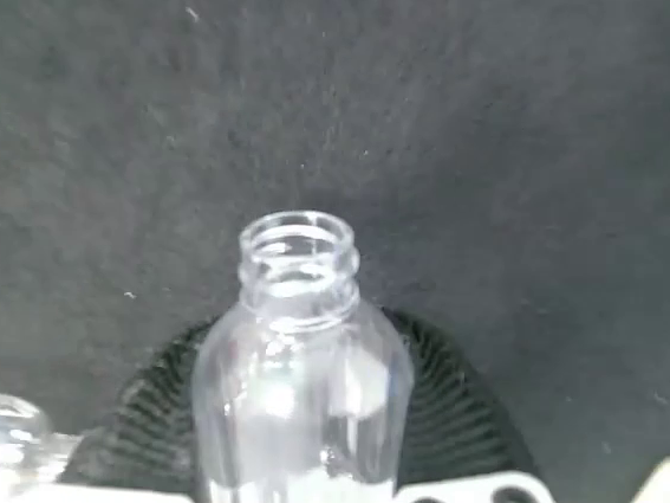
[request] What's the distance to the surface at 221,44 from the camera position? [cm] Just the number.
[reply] 13.5
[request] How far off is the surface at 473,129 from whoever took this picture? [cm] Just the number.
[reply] 14.5
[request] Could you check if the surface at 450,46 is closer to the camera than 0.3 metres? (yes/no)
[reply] yes
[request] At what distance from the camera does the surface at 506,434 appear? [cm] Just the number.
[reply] 9.1
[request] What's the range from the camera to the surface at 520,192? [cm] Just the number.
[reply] 15.3
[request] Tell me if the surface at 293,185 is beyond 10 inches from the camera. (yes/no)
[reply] no
